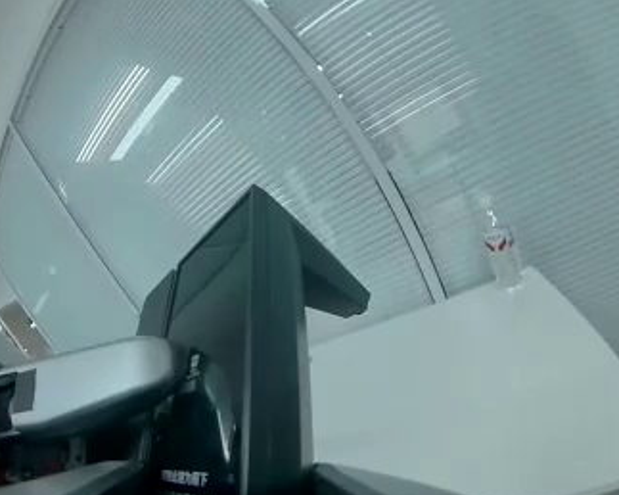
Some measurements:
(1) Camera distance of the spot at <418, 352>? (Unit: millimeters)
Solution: Maybe 685 mm.
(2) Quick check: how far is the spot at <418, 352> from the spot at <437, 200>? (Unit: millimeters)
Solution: Straight line: 406 mm.
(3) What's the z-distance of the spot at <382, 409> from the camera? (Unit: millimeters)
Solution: Around 559 mm.
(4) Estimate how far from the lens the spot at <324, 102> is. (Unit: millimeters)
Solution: 812 mm from the camera.
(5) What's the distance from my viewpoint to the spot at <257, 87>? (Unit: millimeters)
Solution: It's about 826 mm away.
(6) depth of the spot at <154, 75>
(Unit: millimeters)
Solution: Estimated at 851 mm.
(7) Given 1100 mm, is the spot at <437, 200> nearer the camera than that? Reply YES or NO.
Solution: YES
